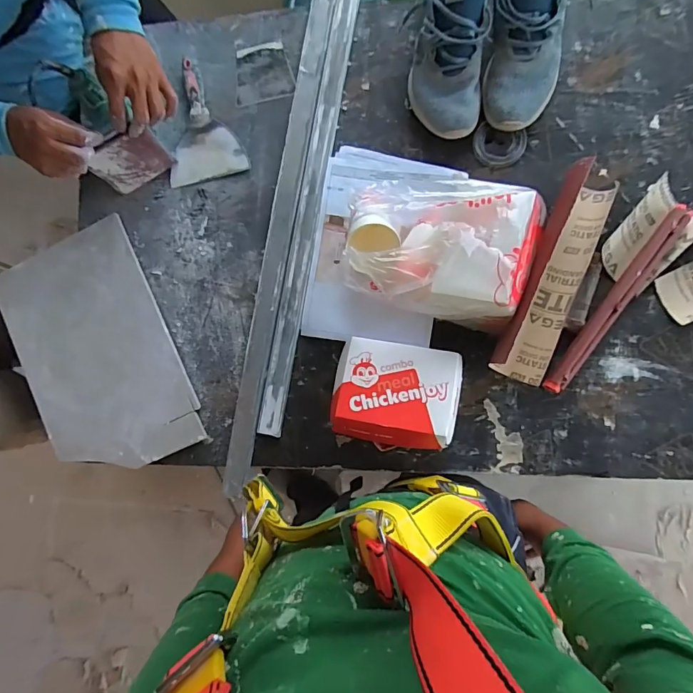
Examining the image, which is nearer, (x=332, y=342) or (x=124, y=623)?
(x=332, y=342)

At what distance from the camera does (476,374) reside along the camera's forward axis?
66.4cm

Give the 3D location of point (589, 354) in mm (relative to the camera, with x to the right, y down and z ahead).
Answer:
(353, 15, 630)

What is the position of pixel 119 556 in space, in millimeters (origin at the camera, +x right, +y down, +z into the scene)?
(-824, 764, 1470)

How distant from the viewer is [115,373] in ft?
2.346

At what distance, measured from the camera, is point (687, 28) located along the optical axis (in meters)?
0.691

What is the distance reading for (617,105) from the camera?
2.262ft

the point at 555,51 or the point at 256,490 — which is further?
the point at 555,51

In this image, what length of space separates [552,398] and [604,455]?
0.355 ft

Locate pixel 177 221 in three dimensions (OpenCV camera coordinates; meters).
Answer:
(-0.292, -0.212, 0.742)

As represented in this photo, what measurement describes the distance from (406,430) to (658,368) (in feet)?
1.275

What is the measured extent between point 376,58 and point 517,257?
1.449 ft

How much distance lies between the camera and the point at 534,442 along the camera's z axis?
2.104ft

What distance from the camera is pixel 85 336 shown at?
0.722m

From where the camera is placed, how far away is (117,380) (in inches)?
28.14

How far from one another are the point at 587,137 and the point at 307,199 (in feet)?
1.453

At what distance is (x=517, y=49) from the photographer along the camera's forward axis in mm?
645

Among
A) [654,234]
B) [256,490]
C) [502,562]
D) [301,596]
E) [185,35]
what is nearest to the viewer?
[301,596]

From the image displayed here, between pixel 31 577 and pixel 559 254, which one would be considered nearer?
pixel 559 254

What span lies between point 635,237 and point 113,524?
1714mm

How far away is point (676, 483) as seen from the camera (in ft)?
4.254

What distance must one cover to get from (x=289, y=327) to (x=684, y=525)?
54.85 inches

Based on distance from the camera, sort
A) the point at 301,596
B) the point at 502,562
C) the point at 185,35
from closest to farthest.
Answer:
the point at 301,596
the point at 502,562
the point at 185,35
